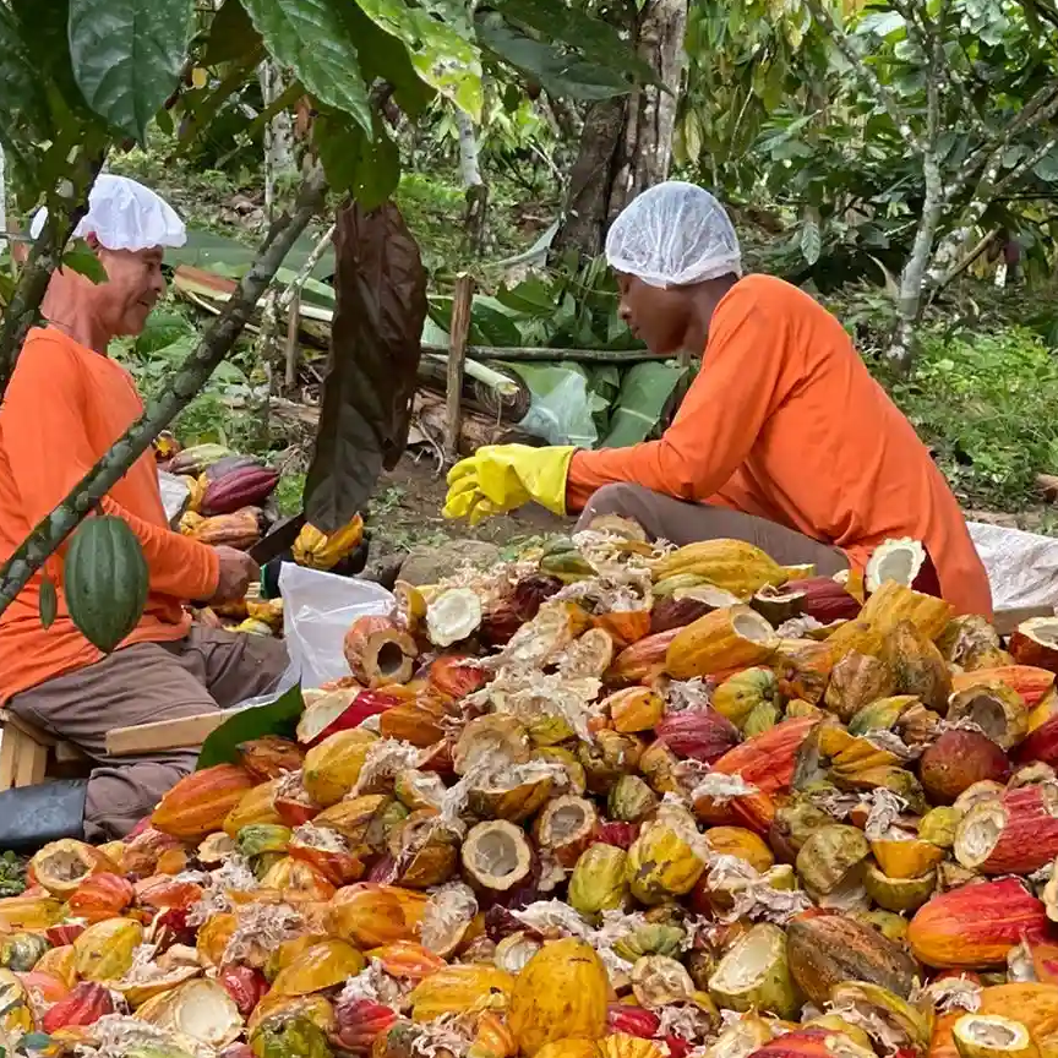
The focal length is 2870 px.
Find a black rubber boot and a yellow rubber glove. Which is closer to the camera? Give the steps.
Black rubber boot: at (14, 818), depth ≈ 408.1 cm
Yellow rubber glove: at (507, 481), depth ≈ 449.8 cm
Depths: 408.1 < 449.8
Closer: black rubber boot
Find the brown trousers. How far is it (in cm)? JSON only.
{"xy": [145, 702], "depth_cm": 423.6}
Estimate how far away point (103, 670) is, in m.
4.262
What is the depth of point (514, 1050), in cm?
294.0
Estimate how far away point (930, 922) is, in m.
3.078
